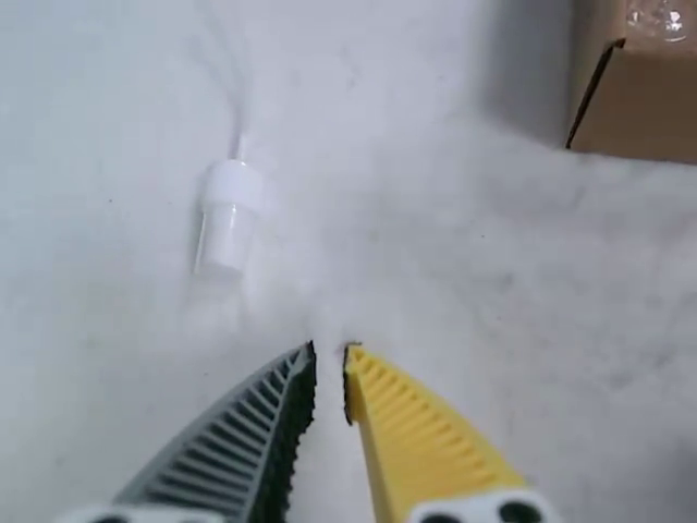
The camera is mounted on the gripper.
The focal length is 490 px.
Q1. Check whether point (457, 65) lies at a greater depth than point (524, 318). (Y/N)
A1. Y

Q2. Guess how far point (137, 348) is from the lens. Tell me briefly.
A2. 18.0 centimeters from the camera.

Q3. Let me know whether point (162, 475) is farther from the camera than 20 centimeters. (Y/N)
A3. N

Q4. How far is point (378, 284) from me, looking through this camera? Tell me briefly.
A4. Roughly 17.7 centimeters from the viewpoint.

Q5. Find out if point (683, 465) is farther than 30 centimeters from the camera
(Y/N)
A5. N

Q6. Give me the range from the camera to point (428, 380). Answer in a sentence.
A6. It's roughly 16.1 centimeters from the lens.

